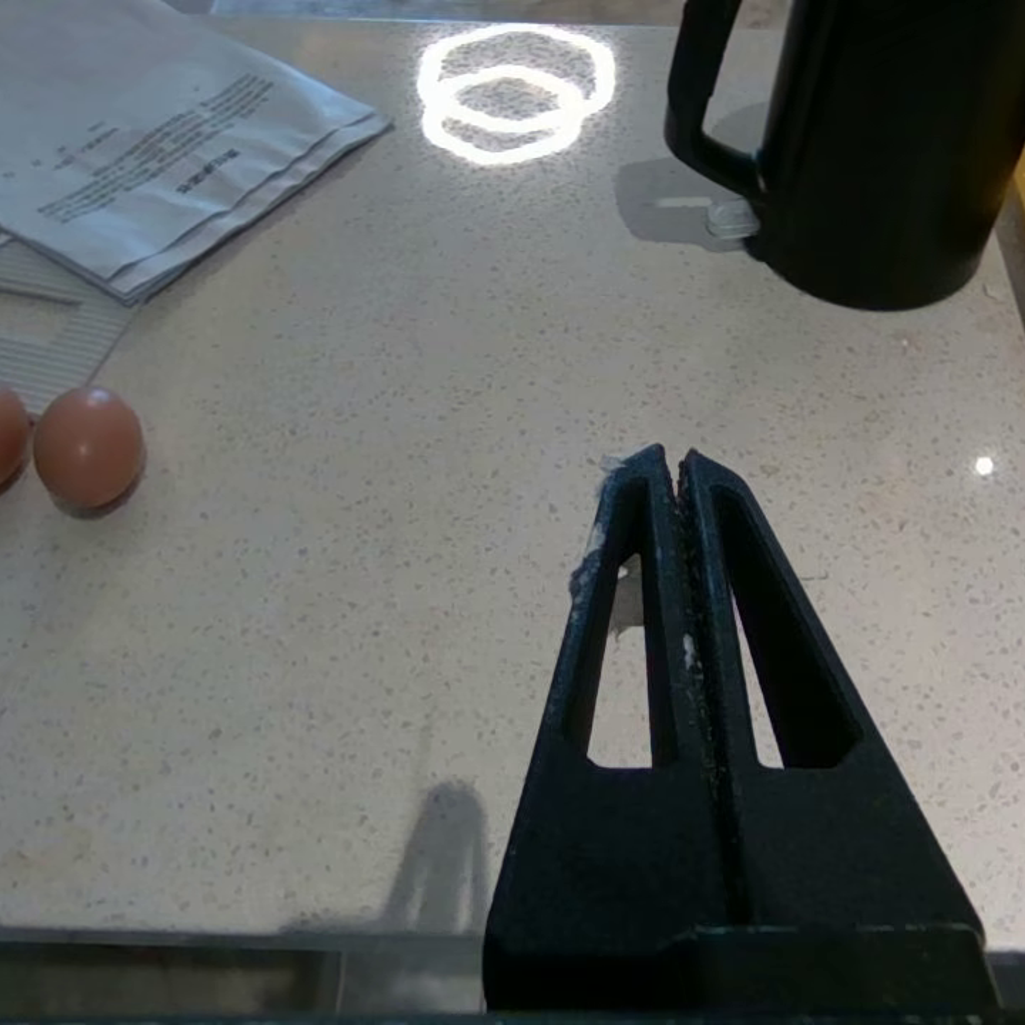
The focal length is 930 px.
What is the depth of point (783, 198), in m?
0.481
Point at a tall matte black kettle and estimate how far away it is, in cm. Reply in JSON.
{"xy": [911, 76], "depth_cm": 40.6}
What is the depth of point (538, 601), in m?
0.407
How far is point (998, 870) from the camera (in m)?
0.349
